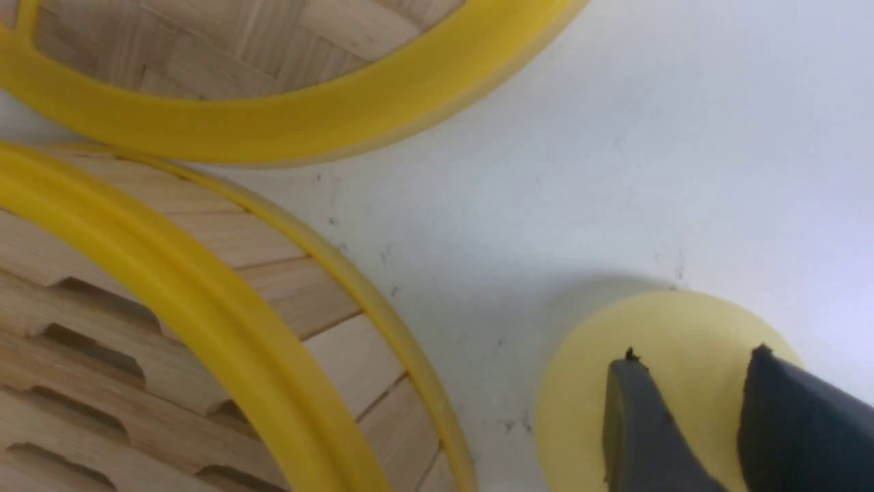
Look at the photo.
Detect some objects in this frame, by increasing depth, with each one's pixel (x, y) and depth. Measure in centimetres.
- bamboo steamer basket: [106, 439], 15.0 cm
- bamboo steamer basket: [254, 83], 15.3 cm

